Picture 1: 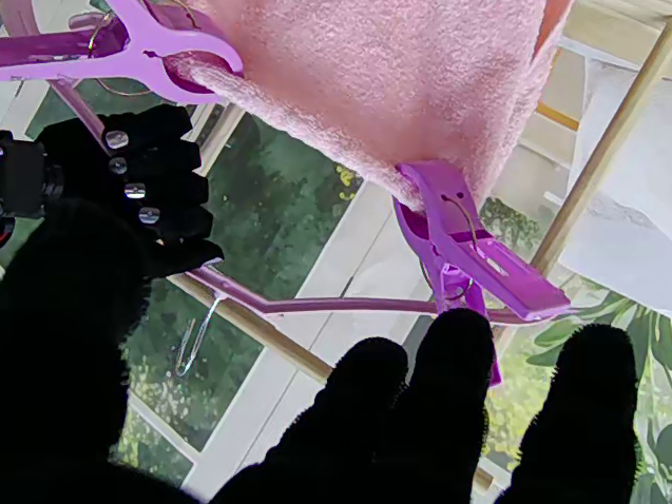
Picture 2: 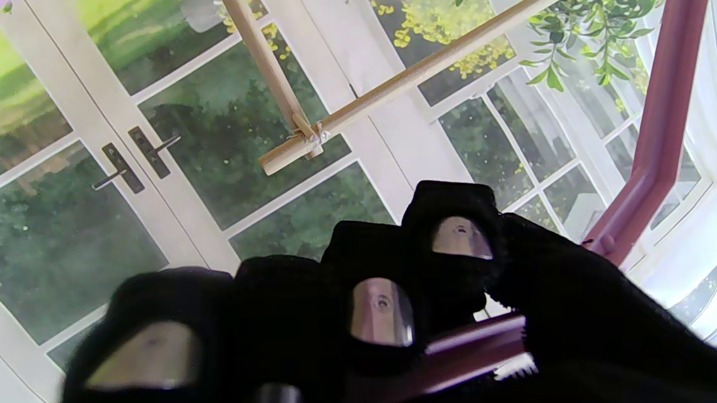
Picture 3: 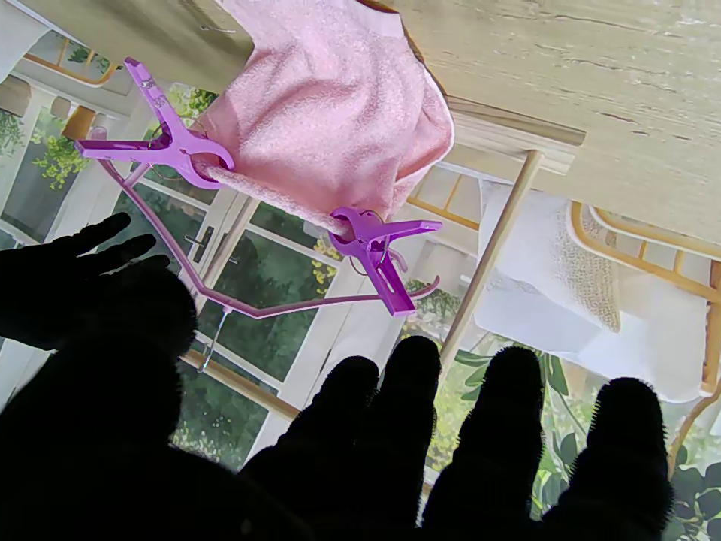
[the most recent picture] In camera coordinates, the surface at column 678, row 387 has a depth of 0.549 m.
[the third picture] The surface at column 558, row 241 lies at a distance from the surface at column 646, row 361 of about 0.190 m.
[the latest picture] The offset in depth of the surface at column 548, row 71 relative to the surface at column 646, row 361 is -0.268 m.
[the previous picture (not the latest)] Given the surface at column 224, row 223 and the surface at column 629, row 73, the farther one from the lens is the surface at column 629, row 73.
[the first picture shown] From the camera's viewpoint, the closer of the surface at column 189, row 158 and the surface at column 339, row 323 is the surface at column 189, row 158.
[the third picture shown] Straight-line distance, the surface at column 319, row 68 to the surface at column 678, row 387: 0.582 m.
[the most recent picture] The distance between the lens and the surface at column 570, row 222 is 0.617 m.
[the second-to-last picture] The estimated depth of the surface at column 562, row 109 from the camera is 0.565 m.
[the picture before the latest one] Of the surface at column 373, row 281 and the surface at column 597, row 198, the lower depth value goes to the surface at column 373, row 281.
